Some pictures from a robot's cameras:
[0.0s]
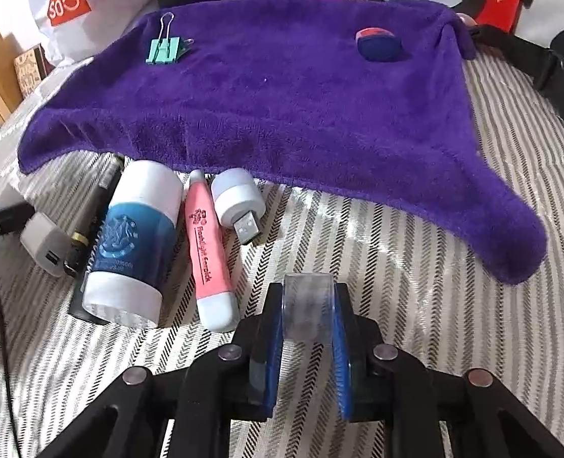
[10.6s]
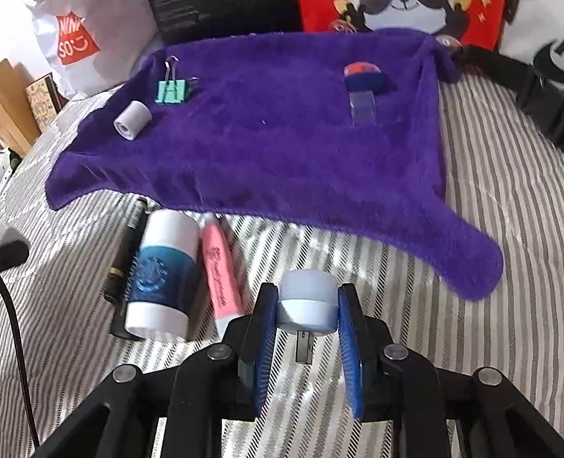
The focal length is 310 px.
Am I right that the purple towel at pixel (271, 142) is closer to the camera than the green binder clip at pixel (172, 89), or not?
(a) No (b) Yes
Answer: (b)
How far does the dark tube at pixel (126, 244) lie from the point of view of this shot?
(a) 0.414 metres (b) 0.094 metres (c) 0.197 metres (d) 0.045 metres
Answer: (c)
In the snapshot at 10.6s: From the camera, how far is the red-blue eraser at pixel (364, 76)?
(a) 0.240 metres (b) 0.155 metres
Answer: (a)
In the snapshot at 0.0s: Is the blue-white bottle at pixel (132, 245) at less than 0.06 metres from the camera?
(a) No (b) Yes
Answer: (a)
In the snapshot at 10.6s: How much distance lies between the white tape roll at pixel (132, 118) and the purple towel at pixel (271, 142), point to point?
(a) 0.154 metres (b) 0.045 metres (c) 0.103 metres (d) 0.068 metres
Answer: (a)
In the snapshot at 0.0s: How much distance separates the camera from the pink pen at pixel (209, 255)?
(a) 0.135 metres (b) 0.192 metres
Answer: (a)
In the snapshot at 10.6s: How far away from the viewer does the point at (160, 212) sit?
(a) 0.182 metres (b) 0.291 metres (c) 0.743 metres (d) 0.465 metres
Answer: (a)
